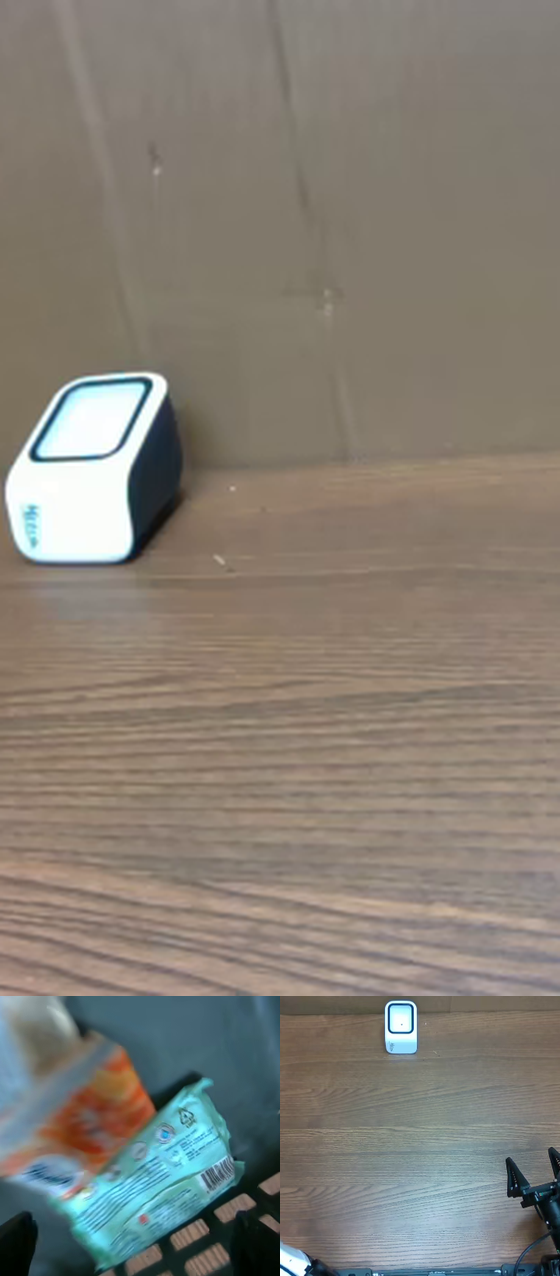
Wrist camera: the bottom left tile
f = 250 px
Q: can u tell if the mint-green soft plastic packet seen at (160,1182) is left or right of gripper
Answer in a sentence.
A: To bring the tool in line with the mint-green soft plastic packet seen at (160,1182), nudge it right.
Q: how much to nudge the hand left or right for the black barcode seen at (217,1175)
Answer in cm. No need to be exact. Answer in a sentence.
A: To be in line with the black barcode seen at (217,1175), the fingertips should slide 6cm to the right.
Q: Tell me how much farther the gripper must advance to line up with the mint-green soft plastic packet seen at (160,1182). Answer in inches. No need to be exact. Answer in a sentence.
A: Along the gripper's pointing direction, the mint-green soft plastic packet seen at (160,1182) lies ahead of the fingertips by 2in.
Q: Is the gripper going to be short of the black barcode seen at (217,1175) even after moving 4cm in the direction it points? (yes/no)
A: Yes
